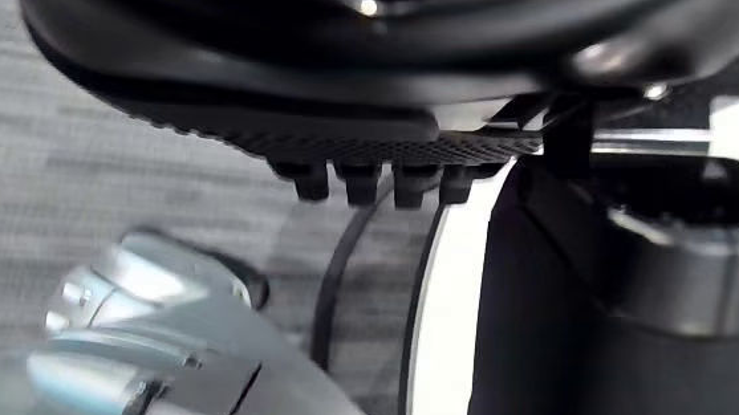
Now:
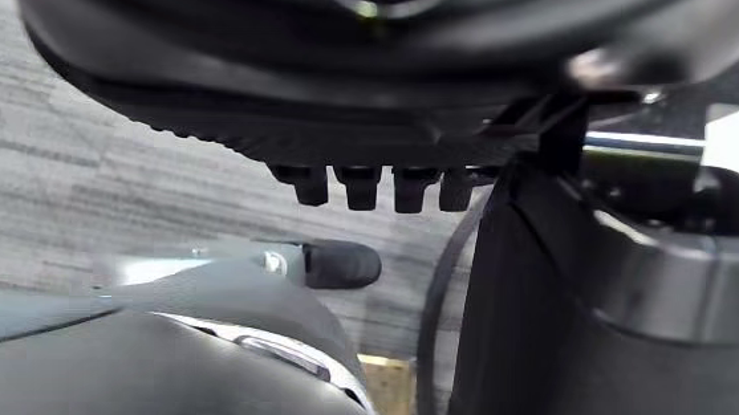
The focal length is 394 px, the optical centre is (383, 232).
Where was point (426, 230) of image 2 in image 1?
[305, 242]
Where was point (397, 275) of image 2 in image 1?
[281, 294]
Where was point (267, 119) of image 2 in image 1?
on the gripper
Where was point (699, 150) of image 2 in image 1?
moved
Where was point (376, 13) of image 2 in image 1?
moved
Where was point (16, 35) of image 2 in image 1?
out of view
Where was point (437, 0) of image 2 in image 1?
moved
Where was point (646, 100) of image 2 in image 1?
moved
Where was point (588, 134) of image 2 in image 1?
moved
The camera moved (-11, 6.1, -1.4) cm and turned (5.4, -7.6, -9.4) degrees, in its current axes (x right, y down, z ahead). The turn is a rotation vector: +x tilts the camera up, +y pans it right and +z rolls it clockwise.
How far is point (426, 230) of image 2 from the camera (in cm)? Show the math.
Match in image 1: (305, 242)
Lens distortion: small
With the camera's turn undone = (305, 242) rotated by (-5.4, 7.6, 9.4) degrees = (354, 270)
Disparity in x = 354 - 426 = -72 px
Pixels from centre = 354 - 383 = -29 px
Depth = (focal length · move right - pixels from centre · move ahead) / disparity = (394 · (-11) - (-29) · (-1.4)) / (-72) = (-4334 - 40.6) / (-72) = -4374.6 / (-72) = 60.8 cm
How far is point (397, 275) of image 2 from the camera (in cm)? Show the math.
Match in image 1: (281, 294)
Lens distortion: small
With the camera's turn undone = (281, 294) rotated by (-5.4, 7.6, 9.4) degrees = (322, 317)
Disparity in x = 322 - 397 = -75 px
Pixels from centre = 322 - 383 = -61 px
Depth = (focal length · move right - pixels from centre · move ahead) / disparity = (394 · (-11) - (-61) · (-1.4)) / (-75) = (-4334 - 85.4) / (-75) = -4419.4 / (-75) = 58.9 cm
